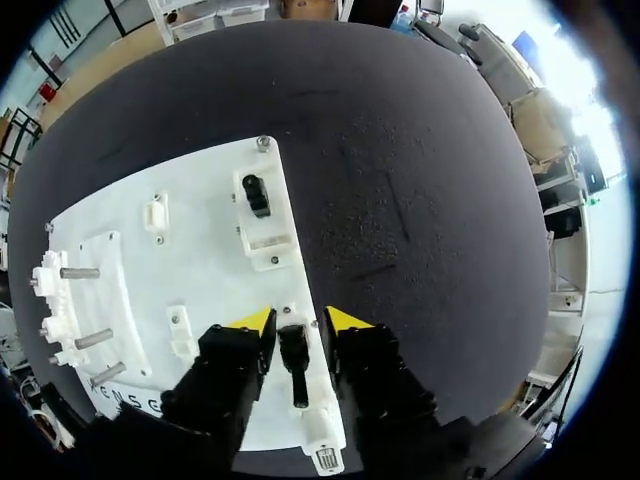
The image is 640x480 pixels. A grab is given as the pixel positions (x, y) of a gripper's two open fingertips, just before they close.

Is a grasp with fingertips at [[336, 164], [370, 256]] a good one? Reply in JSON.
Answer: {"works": false, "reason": "misses"}

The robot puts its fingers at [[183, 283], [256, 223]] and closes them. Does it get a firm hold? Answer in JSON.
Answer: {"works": false, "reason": "finger_hits_object"}

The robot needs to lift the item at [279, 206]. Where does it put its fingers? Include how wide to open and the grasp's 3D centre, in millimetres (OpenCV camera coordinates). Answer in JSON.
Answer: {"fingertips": [[214, 217], [309, 197]], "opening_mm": 54, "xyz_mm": [-25, -14, 111]}

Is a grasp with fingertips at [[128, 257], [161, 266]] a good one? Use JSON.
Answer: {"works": false, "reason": "misses"}

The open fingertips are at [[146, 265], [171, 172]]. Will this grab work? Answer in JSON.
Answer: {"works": true}

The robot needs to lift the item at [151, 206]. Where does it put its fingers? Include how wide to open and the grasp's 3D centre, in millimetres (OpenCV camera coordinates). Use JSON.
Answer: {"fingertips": [[140, 224], [177, 218]], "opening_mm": 34, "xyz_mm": [-106, -9, 122]}

